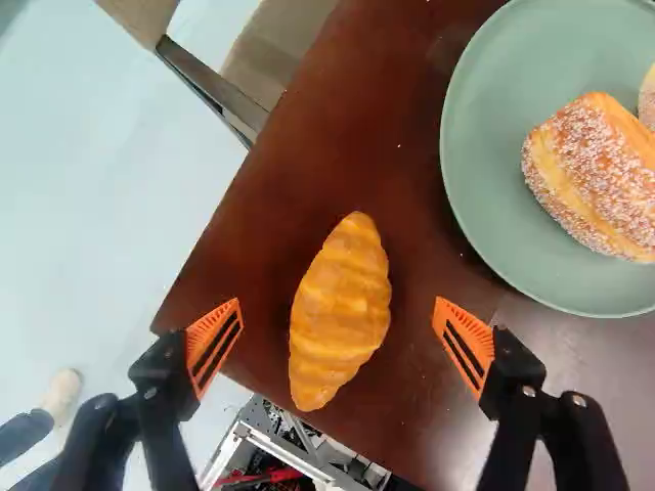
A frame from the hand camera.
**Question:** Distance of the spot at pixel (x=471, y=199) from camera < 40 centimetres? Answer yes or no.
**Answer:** Yes

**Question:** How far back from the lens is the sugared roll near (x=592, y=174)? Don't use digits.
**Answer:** Fourteen centimetres

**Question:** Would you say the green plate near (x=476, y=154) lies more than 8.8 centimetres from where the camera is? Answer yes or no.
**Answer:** Yes

